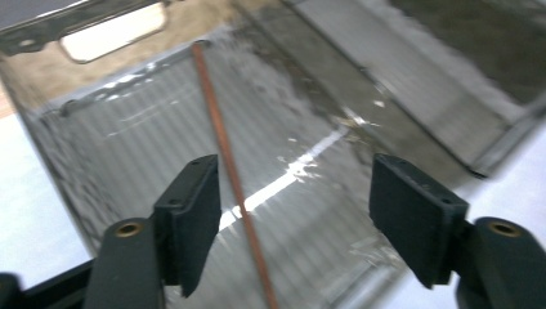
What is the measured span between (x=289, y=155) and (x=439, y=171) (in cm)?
11.1

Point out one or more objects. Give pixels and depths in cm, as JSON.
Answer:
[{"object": "chopstick", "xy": [222, 138], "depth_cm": 23.2}]

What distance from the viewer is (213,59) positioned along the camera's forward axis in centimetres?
27.6

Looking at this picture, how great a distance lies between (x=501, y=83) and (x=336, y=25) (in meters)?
0.171

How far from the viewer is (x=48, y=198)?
208 mm

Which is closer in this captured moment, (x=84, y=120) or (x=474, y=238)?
(x=474, y=238)

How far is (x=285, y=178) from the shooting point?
228 mm

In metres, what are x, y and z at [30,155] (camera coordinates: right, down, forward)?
(-0.194, 0.000, 0.221)

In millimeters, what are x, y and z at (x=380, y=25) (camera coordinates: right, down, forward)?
(124, -150, 320)

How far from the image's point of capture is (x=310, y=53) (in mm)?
219

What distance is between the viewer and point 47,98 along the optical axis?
226 millimetres

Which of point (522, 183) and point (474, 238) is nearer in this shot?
point (474, 238)

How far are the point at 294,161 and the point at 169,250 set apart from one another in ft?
0.573

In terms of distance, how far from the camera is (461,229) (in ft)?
0.228

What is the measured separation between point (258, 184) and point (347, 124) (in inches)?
3.40

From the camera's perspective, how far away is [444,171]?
172 mm

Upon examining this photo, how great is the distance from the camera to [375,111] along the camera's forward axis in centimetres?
19.4

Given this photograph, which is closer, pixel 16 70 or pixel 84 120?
pixel 16 70
